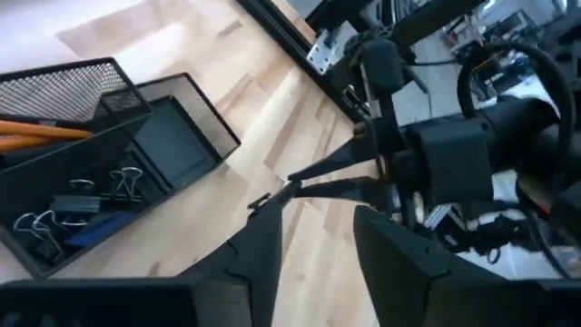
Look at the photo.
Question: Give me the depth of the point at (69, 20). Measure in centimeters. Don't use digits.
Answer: thirty-two centimetres

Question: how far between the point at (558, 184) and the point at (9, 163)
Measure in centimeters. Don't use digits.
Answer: thirty-seven centimetres

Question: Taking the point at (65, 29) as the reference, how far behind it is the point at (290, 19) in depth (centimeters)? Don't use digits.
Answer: thirty-five centimetres

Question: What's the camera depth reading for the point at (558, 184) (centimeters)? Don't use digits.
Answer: eighteen centimetres

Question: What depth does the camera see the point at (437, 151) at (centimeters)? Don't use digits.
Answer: seventeen centimetres

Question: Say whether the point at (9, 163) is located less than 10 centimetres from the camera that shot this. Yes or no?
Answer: no

